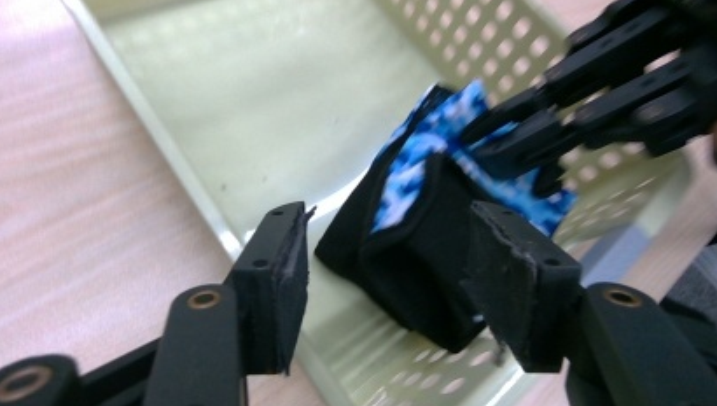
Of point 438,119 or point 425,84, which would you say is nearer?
point 438,119

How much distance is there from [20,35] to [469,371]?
285mm

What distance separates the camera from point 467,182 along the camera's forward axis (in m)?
0.173

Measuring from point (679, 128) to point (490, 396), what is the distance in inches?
4.53

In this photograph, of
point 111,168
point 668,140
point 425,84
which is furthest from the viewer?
point 425,84

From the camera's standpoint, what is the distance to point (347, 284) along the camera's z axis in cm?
20.0

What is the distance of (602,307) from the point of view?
65mm

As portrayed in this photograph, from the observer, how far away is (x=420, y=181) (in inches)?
6.48

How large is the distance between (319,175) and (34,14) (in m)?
0.188

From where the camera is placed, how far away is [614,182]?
21.5 centimetres

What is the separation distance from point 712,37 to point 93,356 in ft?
0.900

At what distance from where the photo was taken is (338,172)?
227mm

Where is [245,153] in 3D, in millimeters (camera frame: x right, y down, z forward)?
(-64, -28, 215)

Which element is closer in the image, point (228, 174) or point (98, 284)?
point (98, 284)

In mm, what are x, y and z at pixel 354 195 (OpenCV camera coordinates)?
(-2, -4, 188)

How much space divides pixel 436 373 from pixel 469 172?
0.089 m

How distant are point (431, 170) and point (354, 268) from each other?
2.51 inches

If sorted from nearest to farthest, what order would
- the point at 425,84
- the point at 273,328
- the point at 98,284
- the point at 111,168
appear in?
the point at 273,328
the point at 98,284
the point at 111,168
the point at 425,84

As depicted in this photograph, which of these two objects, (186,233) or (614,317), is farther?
(186,233)

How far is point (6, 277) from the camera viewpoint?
16.4 centimetres

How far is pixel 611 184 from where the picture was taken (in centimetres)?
21.7

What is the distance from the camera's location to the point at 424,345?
0.644 ft

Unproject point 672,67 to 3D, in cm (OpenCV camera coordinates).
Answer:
(11.5, -5.0, 13.8)
